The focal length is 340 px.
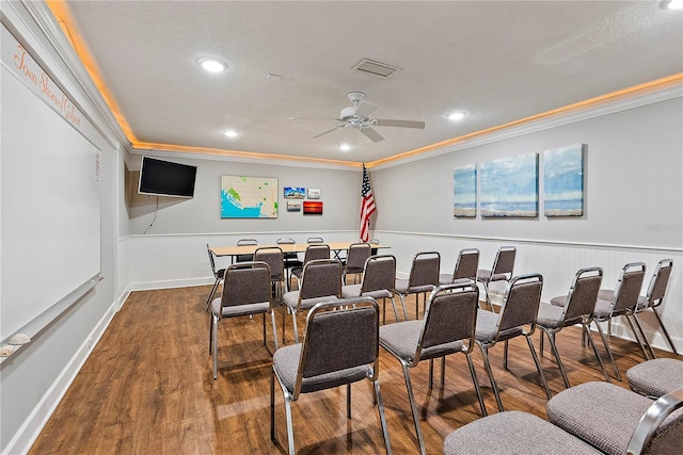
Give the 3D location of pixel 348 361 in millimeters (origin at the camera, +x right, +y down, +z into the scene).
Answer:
(33, 647, 1618)

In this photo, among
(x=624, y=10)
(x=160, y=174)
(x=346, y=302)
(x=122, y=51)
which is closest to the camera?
(x=346, y=302)

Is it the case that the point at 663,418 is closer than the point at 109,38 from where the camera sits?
Yes

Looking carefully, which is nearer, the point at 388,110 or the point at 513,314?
the point at 513,314

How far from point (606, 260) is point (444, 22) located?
3179mm

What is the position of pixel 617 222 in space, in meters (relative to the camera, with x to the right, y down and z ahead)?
(2.94, -0.06, 3.59)

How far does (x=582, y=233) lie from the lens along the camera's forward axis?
153 inches

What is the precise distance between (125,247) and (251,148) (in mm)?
2588

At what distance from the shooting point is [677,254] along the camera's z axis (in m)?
3.17

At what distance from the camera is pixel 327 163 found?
290 inches

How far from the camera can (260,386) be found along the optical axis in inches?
98.6

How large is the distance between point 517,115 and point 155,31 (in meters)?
3.89

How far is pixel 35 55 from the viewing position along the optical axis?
195cm

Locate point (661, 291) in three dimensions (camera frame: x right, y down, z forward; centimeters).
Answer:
(280, 56, 294)

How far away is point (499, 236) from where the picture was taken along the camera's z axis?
4875 millimetres

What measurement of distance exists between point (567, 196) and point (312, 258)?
10.4 ft

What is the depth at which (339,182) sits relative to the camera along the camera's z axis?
25.0ft

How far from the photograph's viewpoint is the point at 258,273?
2.70 metres

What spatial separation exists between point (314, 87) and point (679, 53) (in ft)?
9.74

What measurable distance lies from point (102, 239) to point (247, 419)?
2.76 m

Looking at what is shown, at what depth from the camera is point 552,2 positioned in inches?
78.4

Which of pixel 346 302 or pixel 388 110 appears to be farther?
pixel 388 110

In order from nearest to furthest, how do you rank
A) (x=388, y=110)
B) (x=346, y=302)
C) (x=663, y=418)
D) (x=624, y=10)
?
(x=663, y=418), (x=346, y=302), (x=624, y=10), (x=388, y=110)
